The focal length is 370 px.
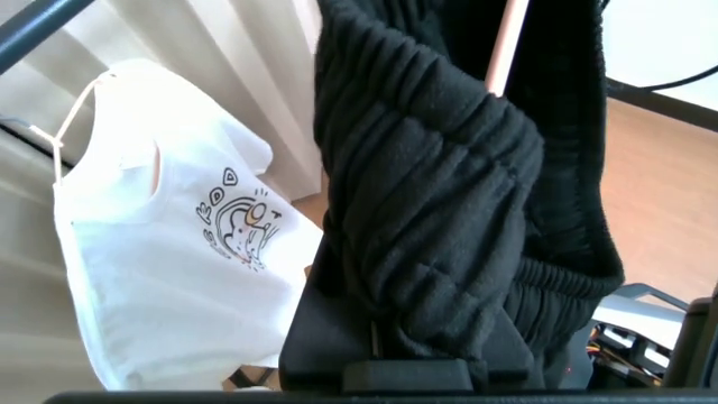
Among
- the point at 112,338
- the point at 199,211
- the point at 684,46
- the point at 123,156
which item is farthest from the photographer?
the point at 684,46

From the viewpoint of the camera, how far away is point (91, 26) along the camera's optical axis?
0.622 metres

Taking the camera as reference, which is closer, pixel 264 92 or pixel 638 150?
pixel 264 92

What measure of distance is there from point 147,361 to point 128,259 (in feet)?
0.349

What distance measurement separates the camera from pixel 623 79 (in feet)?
4.625

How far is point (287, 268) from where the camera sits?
907 millimetres

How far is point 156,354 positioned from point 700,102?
1800 mm

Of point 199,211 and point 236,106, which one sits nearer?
point 199,211

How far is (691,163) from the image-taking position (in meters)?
1.315

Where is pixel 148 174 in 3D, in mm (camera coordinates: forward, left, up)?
(446, 252, 30)

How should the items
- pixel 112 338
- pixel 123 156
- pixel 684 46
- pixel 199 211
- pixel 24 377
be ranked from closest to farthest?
1. pixel 112 338
2. pixel 123 156
3. pixel 199 211
4. pixel 24 377
5. pixel 684 46

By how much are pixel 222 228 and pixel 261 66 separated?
57.7cm

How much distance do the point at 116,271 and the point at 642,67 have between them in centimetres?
170.4

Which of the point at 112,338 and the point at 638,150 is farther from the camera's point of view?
the point at 638,150

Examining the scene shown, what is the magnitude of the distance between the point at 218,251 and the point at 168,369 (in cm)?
18.5

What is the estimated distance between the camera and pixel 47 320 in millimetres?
861

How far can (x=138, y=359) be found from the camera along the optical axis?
0.361 m

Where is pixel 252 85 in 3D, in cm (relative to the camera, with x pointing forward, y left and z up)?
(95.7, 26.7, 29.5)

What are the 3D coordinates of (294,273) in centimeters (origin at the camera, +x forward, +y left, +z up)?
(95.8, 15.9, -19.2)

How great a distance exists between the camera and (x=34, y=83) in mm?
600

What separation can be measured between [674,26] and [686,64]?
159 mm

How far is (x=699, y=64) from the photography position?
1225 mm

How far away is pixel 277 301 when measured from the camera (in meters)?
0.679
